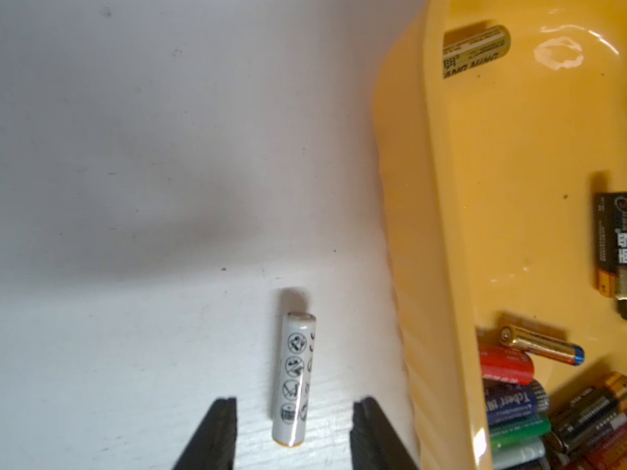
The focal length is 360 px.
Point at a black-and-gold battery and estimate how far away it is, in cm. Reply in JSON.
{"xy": [522, 339], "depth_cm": 16.5}
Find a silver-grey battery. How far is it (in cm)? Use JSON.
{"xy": [300, 321], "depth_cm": 14.5}
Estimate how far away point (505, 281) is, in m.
0.173
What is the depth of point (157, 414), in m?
0.146
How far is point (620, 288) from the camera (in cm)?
17.2
